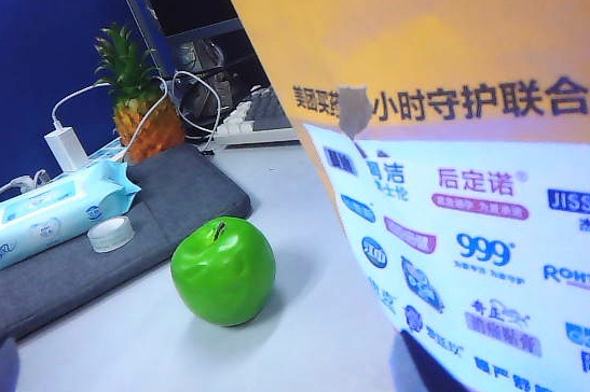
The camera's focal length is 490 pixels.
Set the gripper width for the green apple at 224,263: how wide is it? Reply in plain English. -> The green apple at 224,263: about 8 cm.
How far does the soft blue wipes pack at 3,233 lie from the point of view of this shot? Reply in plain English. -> Estimated at 58 cm.
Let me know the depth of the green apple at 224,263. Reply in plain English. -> Around 36 cm.
